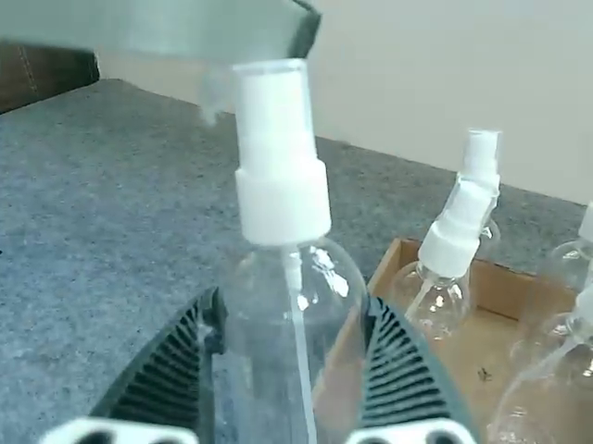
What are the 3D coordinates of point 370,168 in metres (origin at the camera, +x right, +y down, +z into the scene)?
(0.072, -0.062, 0.478)

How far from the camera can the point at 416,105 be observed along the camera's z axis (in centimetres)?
46.2

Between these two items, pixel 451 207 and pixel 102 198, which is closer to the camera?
pixel 451 207

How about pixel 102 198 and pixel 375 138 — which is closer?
pixel 102 198

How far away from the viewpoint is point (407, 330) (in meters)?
0.101

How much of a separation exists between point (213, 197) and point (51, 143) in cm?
25.4

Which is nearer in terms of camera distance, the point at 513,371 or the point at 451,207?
the point at 451,207

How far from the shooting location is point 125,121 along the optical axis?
580mm

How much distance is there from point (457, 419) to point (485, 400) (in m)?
0.203

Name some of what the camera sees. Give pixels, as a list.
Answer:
- clear bottle [288,371]

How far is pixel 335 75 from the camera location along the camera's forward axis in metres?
0.493

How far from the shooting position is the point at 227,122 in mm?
578

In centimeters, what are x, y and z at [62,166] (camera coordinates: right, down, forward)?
(-28.0, -6.5, 48.0)

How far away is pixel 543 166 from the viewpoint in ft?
1.394

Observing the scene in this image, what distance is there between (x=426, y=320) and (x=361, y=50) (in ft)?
1.158

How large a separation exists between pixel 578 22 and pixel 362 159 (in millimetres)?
237

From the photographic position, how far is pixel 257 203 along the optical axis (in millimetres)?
97

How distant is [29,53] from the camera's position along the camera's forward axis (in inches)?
25.04
